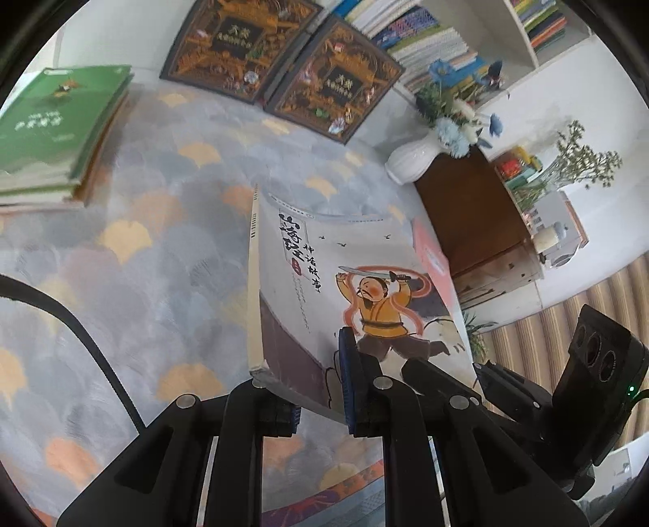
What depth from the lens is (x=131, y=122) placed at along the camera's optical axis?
8.45 inches

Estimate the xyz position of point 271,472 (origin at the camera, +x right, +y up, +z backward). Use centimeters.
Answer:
(-4.5, -18.5, -17.0)

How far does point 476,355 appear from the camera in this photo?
1.480 m

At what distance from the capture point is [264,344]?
3.06 inches

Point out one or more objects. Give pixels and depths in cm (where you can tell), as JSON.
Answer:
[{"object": "pink book", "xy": [432, 259], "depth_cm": 52.2}, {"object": "green book", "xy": [53, 121]}, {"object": "brown cabinet", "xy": [466, 219], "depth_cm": 56.0}]

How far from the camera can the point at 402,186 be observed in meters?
0.619

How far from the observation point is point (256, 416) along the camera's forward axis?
0.065 metres

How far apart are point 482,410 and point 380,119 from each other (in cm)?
64.5

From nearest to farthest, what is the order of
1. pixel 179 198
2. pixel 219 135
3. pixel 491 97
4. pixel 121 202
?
pixel 121 202 → pixel 179 198 → pixel 219 135 → pixel 491 97

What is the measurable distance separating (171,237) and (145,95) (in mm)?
279

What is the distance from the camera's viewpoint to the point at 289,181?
0.343 metres

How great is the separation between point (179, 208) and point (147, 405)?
0.629 ft

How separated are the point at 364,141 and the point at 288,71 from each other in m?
0.313

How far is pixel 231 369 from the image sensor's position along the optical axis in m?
0.197

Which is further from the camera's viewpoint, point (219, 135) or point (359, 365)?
point (219, 135)

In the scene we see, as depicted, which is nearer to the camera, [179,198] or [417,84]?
[179,198]

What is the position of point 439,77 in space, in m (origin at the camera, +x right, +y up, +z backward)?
(0.270, 0.441, -0.389)

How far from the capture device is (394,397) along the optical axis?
0.071m
